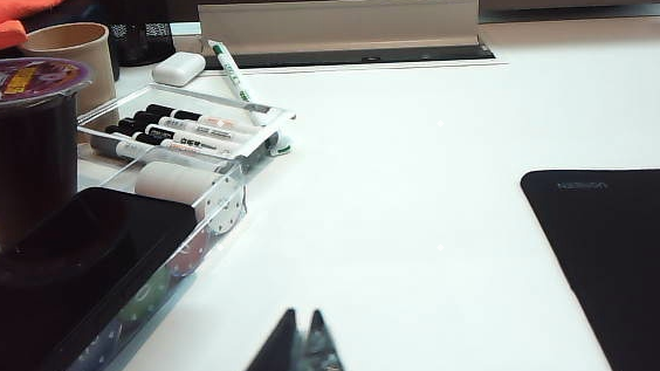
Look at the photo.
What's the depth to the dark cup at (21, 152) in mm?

Approximately 304 mm.

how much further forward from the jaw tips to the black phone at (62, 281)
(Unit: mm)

Approximately 116 mm.

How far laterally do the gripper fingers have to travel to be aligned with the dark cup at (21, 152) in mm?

Left 181 mm.

